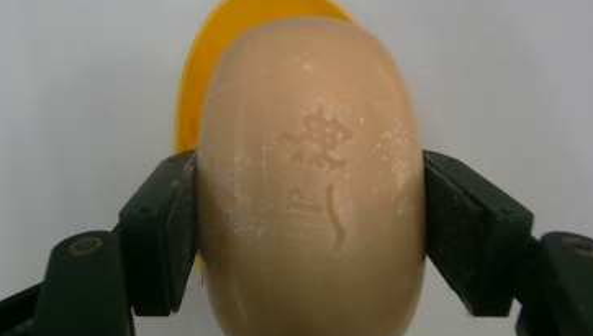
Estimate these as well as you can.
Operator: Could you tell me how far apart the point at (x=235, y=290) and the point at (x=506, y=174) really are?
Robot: 15.5cm
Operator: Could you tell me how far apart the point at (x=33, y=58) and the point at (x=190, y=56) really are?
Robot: 10.2cm
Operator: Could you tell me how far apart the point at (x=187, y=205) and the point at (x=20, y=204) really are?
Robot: 12.6cm
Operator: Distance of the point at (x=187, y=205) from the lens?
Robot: 8.0cm
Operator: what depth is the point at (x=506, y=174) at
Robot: 17.6cm
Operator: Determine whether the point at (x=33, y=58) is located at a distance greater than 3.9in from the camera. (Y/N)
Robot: Y
